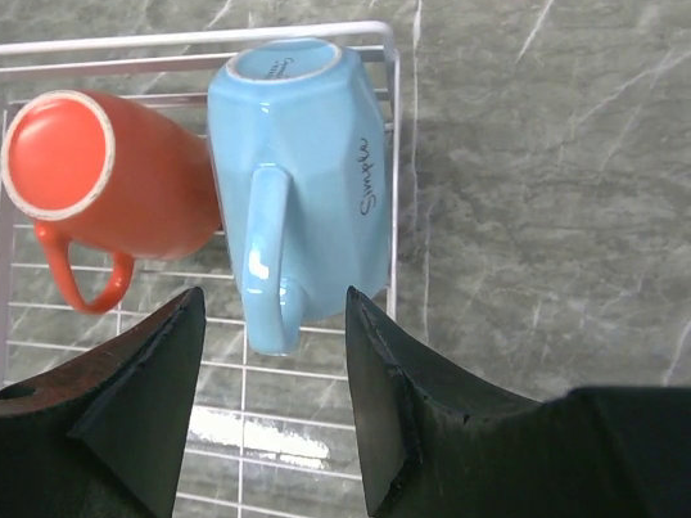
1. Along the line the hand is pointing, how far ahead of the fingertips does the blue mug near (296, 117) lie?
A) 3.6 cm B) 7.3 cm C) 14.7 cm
B)
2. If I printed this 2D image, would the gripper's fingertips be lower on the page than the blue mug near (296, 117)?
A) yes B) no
A)
